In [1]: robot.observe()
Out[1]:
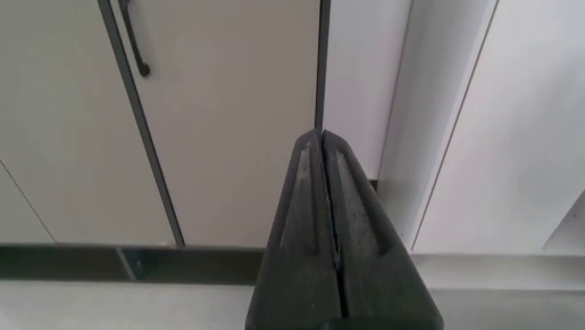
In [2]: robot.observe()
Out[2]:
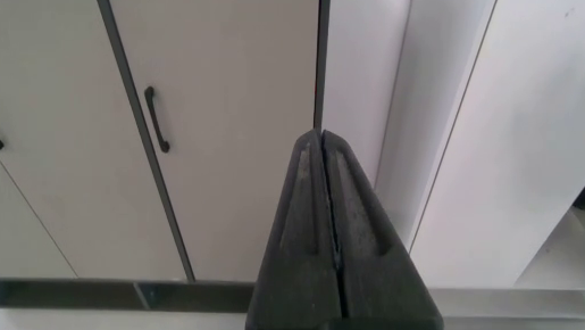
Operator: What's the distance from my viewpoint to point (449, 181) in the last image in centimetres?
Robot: 47.8 centimetres or so.
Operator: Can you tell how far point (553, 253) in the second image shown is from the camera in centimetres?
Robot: Its depth is about 67.3 centimetres.
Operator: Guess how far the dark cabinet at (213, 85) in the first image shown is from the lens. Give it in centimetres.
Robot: 38.9 centimetres.
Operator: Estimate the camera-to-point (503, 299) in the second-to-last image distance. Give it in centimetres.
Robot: 61.9 centimetres or so.
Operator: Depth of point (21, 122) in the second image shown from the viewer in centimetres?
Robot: Around 42.1 centimetres.
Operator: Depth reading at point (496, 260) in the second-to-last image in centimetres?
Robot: Maybe 64.0 centimetres.
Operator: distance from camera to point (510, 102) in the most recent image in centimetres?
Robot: The camera is 40.0 centimetres from point (510, 102) in the most recent image.
